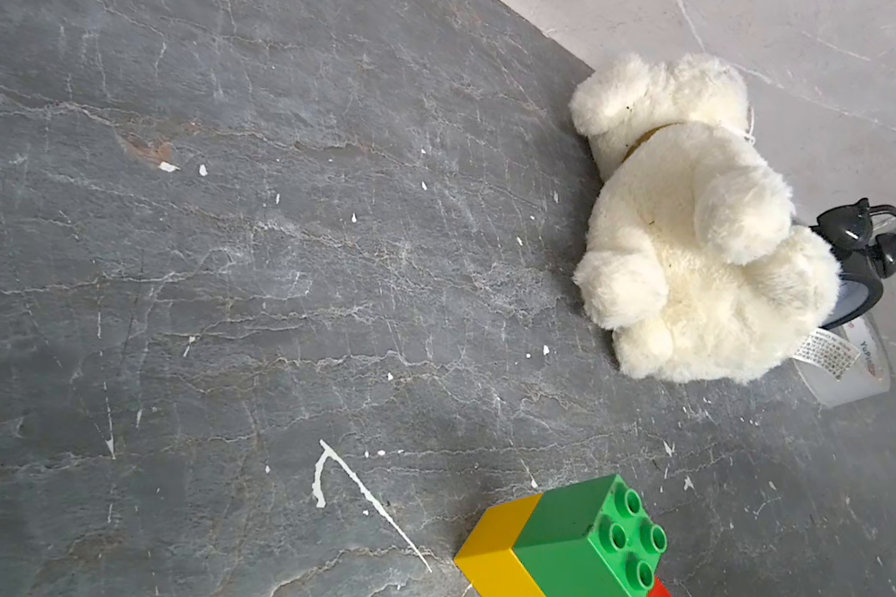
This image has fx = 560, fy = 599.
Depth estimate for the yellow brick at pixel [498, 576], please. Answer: 0.233 m
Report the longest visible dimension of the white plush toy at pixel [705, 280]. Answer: 0.226 m
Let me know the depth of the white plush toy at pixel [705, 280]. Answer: 0.342 m
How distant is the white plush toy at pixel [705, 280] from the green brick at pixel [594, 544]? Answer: 0.212 m
